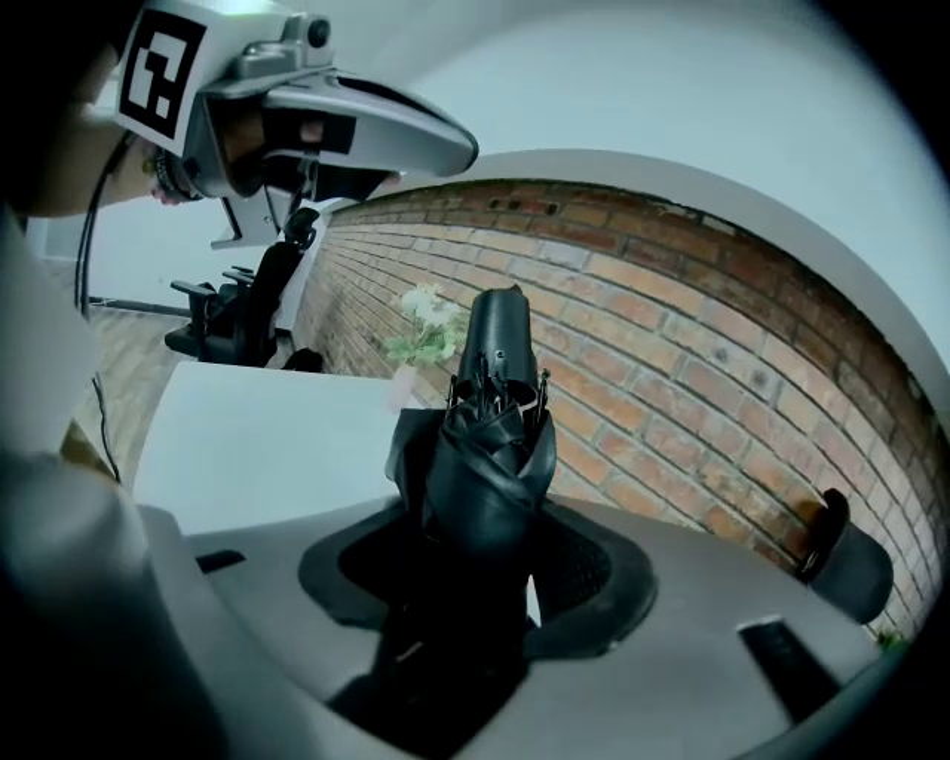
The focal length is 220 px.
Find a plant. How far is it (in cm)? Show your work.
Pixel: (437, 321)
Edge pixels: (414, 365), (440, 297)
Size in pixels = √((440 - 414)² + (365 - 297)²) = 73 px
Real size ≈ 17.4 cm
Distance from the camera = focal length · real size / size in pixels = 220 · 17.4 / 73 = 52.4 cm
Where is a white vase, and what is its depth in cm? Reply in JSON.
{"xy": [404, 380], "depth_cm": 53.5}
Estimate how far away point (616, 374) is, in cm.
37.3
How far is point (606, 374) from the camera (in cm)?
38.4
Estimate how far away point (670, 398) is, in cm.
31.5
